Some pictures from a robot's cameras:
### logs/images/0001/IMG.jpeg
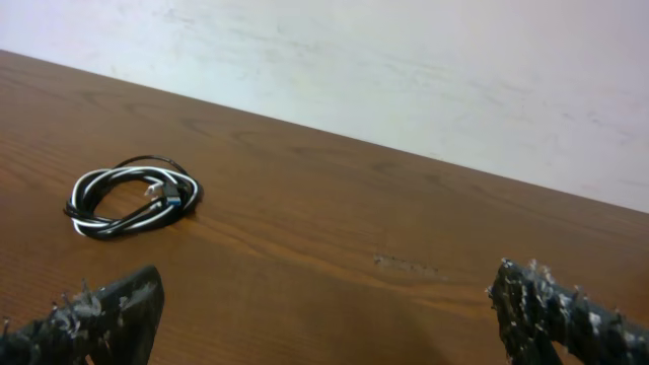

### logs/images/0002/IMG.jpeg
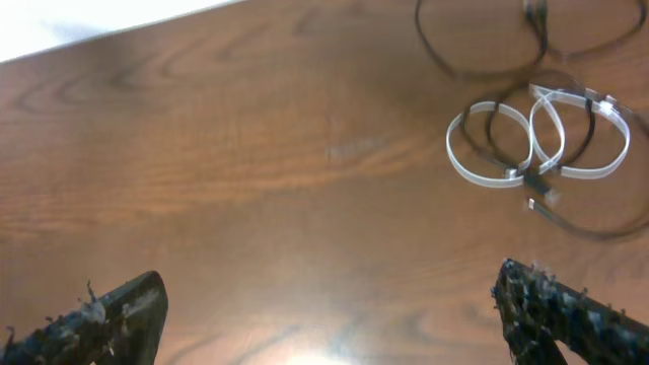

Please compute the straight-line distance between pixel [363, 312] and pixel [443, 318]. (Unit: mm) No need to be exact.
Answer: 97
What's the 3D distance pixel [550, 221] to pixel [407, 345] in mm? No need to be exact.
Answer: 234
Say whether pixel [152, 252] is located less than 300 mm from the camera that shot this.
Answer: No.
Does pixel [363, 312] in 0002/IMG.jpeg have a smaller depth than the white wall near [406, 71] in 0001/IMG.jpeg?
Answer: Yes.
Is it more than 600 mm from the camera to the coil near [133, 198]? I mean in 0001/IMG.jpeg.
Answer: No.
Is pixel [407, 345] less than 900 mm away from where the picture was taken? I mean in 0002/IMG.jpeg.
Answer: Yes.
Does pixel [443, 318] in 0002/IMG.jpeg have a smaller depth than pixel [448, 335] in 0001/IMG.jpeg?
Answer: No.
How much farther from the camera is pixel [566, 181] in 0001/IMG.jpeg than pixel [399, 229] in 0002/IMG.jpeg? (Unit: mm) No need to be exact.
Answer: 146
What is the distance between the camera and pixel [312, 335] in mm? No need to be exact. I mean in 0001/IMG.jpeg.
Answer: 267
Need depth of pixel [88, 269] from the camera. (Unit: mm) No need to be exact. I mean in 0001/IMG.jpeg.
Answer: 283
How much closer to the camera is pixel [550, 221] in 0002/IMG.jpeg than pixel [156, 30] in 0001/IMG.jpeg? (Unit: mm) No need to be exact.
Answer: 200
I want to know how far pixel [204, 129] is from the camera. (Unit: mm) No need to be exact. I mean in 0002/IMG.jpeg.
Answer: 515
